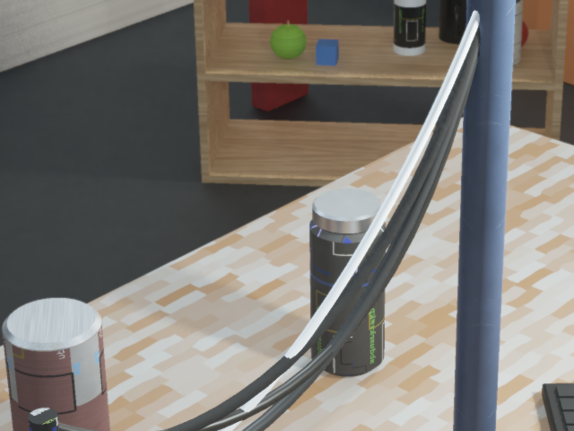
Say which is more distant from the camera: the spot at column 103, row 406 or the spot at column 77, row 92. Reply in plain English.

The farther one is the spot at column 77, row 92.

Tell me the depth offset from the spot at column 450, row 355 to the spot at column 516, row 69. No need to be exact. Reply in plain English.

Around 1.7 m deeper.

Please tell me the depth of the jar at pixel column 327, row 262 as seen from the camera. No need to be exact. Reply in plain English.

The camera is 1.3 m from the jar at pixel column 327, row 262.

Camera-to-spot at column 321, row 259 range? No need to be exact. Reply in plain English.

1.3 m from the camera.

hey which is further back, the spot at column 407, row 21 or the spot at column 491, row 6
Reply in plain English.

It would be the spot at column 407, row 21.

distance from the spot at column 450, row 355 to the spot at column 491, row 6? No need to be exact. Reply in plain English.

Approximately 0.5 m.

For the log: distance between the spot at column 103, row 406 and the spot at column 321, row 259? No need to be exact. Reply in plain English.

They're about 0.2 m apart.

